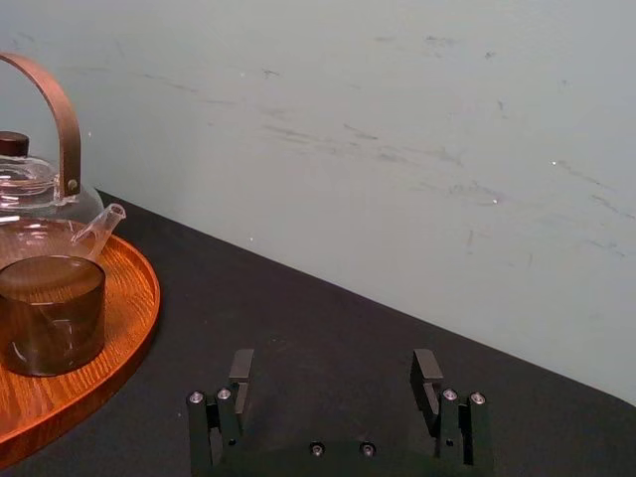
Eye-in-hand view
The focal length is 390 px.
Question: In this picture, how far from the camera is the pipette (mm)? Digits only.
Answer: Pipette not visible

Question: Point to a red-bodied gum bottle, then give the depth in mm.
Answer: Red-bodied gum bottle not visible

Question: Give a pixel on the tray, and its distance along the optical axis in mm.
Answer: (129, 298), 365 millimetres

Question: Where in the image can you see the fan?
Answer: Fan not found

